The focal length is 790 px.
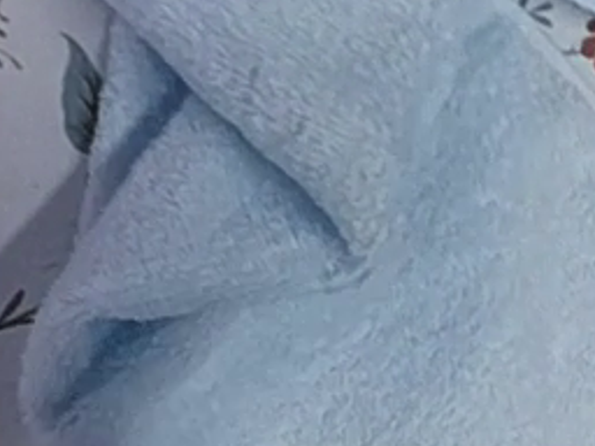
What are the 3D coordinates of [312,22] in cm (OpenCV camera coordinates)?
(0.3, -4.5, 17.3)

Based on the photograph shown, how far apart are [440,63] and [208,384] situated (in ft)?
0.315

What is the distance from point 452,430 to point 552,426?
30mm

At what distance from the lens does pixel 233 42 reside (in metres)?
0.167

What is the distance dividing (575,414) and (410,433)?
0.159 ft

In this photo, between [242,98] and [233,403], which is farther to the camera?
[233,403]

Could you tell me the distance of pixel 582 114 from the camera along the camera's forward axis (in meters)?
0.215

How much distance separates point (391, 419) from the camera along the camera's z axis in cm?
20.3

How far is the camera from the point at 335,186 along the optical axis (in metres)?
0.162

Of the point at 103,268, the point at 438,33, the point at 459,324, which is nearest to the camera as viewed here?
the point at 103,268

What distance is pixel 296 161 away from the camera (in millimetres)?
163

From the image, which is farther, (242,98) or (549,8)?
(549,8)

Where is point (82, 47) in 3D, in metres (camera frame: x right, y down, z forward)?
(-0.058, -0.045, 0.201)

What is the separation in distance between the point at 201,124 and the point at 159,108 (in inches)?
0.81

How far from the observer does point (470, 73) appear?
0.682 feet

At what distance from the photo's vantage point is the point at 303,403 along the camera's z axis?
0.654 ft

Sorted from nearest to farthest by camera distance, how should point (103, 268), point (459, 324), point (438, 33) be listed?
point (103, 268) → point (438, 33) → point (459, 324)

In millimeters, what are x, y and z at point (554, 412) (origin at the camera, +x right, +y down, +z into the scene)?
(70, 54, 209)

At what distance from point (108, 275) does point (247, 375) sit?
0.174 feet

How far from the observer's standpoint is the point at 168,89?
0.195 m

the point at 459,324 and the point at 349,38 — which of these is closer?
the point at 349,38

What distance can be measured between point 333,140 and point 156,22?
4.9 cm

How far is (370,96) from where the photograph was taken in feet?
0.544
